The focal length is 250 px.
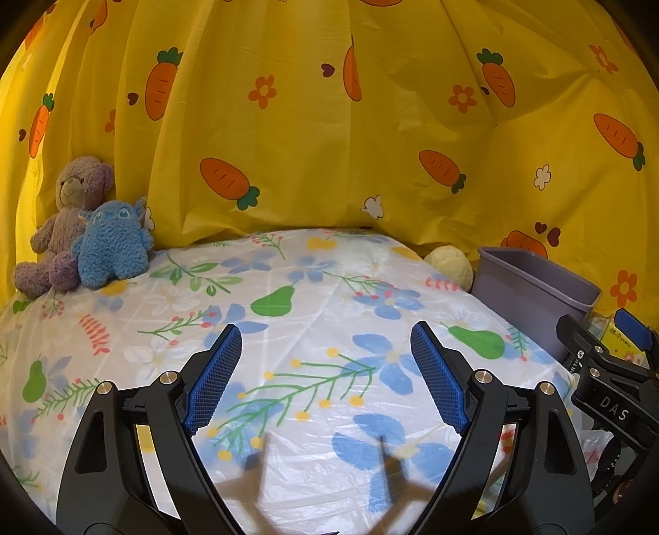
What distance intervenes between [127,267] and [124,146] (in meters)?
0.28

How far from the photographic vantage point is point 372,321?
0.32 metres

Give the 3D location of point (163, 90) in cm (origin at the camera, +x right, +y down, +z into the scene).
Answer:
(-36.2, -38.3, 36.9)

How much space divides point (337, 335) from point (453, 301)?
20.1cm

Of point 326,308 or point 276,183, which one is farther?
point 276,183

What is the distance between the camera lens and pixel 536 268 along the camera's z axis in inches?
16.01

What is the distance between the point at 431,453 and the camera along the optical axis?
14.6cm

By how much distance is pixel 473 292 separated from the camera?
38.0 centimetres

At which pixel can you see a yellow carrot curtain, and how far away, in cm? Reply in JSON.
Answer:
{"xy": [330, 124], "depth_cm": 44.5}

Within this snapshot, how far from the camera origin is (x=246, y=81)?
446mm

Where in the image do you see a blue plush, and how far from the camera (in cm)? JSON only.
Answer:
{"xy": [113, 243], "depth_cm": 36.1}

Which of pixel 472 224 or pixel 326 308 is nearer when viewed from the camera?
pixel 326 308

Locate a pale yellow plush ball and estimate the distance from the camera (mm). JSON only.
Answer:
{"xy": [450, 266], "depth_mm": 534}

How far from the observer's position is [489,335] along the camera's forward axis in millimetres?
279

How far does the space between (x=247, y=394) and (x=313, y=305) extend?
17.1 cm

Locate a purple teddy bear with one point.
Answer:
[62,222]

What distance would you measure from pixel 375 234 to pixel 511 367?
43.7 cm

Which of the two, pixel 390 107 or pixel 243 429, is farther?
pixel 390 107

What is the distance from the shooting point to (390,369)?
242mm

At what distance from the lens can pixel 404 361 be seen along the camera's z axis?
0.25 metres

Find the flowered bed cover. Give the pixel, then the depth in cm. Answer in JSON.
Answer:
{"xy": [288, 329], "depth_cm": 29.9}

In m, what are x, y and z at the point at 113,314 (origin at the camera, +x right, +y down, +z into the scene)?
(-0.335, 0.082, 0.281)
